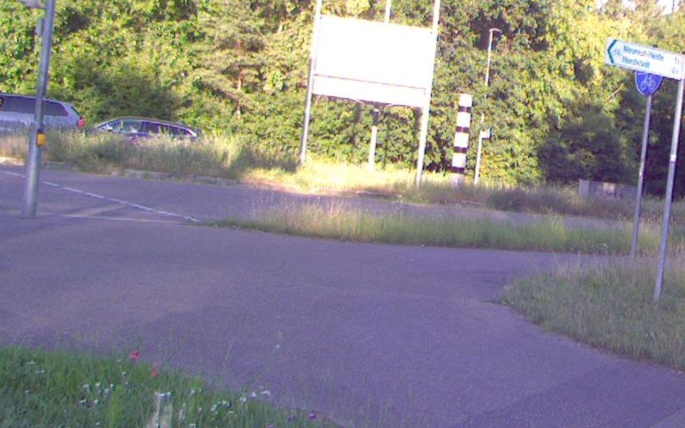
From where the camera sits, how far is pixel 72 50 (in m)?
44.0

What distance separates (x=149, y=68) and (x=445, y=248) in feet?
108

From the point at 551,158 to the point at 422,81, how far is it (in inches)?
1089

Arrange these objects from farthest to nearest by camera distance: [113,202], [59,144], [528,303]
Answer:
1. [59,144]
2. [113,202]
3. [528,303]

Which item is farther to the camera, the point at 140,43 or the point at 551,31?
the point at 551,31

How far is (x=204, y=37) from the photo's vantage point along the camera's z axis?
52.1 m

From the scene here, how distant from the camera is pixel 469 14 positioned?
1803 inches

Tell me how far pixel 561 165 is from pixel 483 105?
6.96 m

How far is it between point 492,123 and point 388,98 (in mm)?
24548

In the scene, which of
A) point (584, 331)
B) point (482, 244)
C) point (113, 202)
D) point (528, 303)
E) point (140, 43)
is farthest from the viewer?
point (140, 43)

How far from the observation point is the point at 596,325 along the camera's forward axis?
724cm

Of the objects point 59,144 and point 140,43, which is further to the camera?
point 140,43

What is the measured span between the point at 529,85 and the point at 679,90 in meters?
44.8

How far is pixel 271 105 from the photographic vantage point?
46.7 m

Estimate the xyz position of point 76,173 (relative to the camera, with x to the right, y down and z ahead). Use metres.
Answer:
(-5.64, -0.88, 20.29)

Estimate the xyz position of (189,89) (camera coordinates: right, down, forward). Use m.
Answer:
(-7.24, -5.93, 44.45)

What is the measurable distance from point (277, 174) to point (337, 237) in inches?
375

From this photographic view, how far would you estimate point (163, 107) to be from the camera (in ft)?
143

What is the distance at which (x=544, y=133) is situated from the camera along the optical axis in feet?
160

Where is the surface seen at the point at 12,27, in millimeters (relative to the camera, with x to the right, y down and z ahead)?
(-14937, -8430, 43650)

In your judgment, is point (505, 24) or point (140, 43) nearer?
point (140, 43)

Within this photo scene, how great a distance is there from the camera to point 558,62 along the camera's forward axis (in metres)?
51.9

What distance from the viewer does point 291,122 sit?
45.3m
